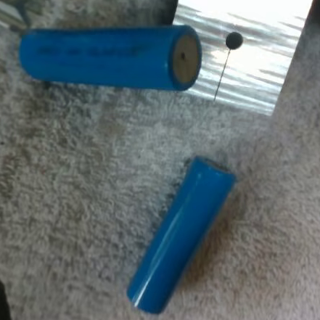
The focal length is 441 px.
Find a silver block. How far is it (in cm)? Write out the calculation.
Location: (247, 53)
Edges: (174, 22), (293, 53)
Apparent size = √((293 − 174)² + (53 − 22)²) = 123 px
Real size ≈ 3.7 cm
Depth = focal length × real size ÷ apparent size = 441 × 3.7 ÷ 123 = 13.3 cm
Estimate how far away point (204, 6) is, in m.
0.130
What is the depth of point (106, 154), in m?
0.171
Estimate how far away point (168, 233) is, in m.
0.166
